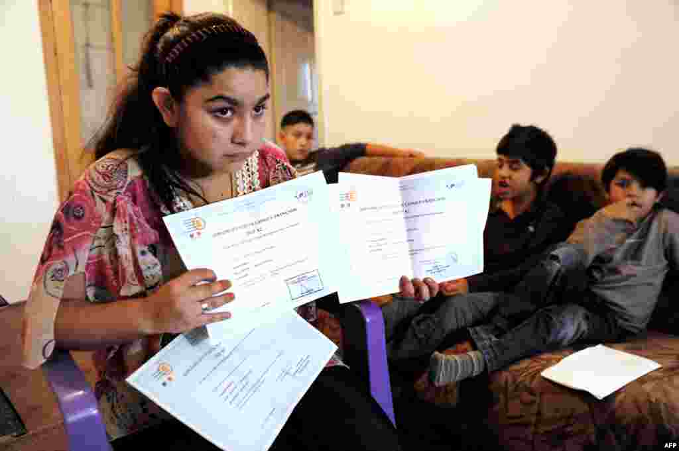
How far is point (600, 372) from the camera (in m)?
1.248
